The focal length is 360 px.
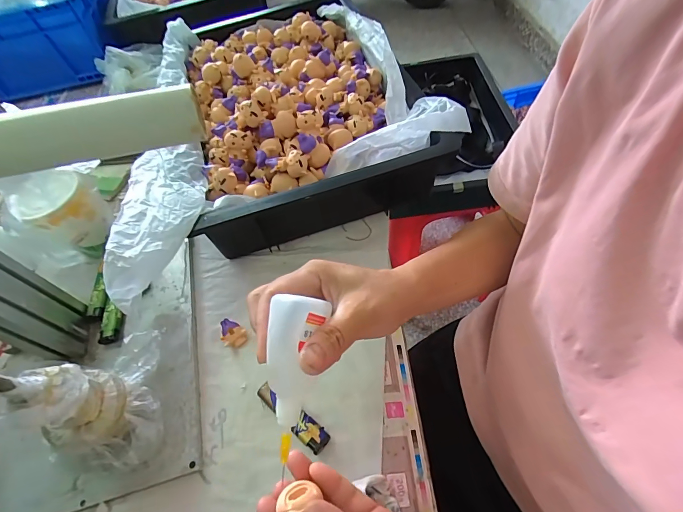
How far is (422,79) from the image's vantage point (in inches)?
33.90

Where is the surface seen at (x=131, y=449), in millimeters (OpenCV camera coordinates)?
(-188, 173, 323)

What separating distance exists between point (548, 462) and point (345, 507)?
181mm

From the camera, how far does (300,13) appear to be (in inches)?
23.31

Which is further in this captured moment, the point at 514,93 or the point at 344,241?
the point at 514,93

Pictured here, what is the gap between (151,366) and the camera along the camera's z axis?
1.148ft

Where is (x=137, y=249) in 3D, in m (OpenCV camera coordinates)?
(-0.194, -0.006, 0.342)

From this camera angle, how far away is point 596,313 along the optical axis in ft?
0.758

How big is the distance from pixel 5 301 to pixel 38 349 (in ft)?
0.216

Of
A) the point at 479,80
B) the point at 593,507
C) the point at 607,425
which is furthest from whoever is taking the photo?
the point at 479,80

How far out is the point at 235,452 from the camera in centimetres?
32.9

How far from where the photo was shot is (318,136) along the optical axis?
0.428m

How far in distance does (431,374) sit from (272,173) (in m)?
0.309

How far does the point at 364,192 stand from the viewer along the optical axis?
40.5cm

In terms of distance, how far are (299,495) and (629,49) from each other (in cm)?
33.4

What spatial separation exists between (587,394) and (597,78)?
8.12 inches

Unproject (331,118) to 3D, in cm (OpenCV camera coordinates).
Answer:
(-1.2, -17.2, 44.9)

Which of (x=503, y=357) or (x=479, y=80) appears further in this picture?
(x=479, y=80)

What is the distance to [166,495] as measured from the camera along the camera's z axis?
0.311m

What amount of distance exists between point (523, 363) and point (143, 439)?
0.357 meters

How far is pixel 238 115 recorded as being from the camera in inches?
16.79

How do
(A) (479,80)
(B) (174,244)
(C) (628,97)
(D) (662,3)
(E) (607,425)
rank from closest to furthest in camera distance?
(D) (662,3) < (C) (628,97) < (E) (607,425) < (B) (174,244) < (A) (479,80)

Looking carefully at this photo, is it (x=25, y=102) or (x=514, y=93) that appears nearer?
(x=25, y=102)
